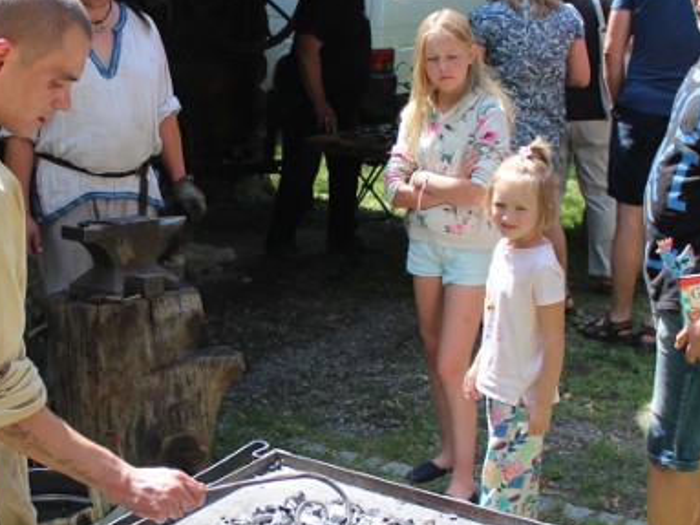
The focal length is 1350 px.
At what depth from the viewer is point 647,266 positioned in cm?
400

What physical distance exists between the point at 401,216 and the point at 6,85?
23.2 ft

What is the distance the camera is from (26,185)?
4.60 meters

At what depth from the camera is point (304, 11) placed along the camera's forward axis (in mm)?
7840

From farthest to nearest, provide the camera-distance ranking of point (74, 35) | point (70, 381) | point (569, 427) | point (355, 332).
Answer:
point (355, 332), point (569, 427), point (70, 381), point (74, 35)

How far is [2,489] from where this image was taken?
2.71m

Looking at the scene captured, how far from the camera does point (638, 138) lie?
6.42m

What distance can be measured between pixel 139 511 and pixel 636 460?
3.33 metres

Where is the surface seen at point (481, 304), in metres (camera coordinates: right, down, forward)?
(0.45, 0.14, 4.72)

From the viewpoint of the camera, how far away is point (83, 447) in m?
2.50

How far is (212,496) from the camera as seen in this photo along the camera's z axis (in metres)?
3.04

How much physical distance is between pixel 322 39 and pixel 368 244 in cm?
147

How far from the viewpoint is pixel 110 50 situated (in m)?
4.69

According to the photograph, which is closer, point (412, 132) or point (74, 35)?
point (74, 35)

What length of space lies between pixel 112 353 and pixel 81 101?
3.06 feet

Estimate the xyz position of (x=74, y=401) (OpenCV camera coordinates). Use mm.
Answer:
(-890, 449, 4311)

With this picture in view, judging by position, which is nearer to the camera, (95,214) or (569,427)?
(95,214)

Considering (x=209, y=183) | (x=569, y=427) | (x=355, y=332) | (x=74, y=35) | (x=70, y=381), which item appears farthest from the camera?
(x=209, y=183)

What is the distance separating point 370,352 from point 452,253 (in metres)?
2.12

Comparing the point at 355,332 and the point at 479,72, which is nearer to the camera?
the point at 479,72

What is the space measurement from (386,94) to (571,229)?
58.8 inches

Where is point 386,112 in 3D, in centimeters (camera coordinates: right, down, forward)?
(23, -96, 873)

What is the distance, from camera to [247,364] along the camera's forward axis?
6493 mm
